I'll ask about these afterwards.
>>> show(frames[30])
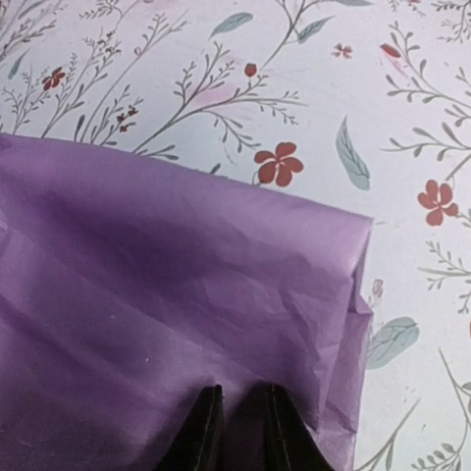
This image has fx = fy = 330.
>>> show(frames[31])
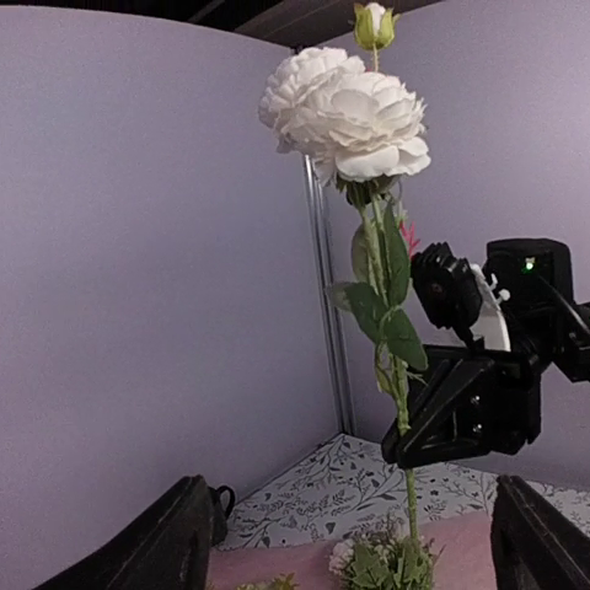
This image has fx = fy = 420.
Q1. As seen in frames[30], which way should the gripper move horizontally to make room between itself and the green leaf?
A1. left

